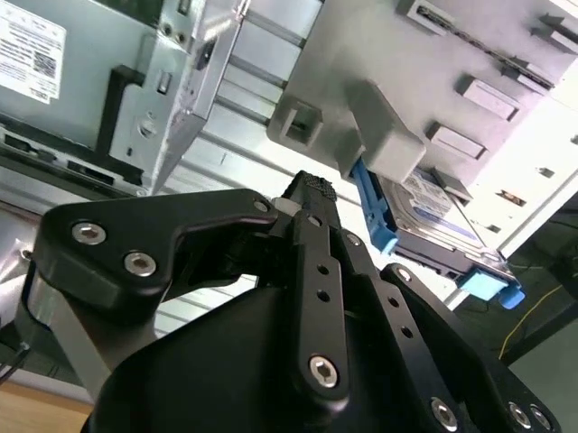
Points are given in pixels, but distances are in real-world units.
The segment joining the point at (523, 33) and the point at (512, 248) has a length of 24.5 cm.
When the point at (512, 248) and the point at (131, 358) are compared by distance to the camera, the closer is the point at (131, 358).
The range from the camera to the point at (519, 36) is 30.1 cm.
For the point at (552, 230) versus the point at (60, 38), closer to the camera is the point at (60, 38).
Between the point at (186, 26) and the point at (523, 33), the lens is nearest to the point at (186, 26).
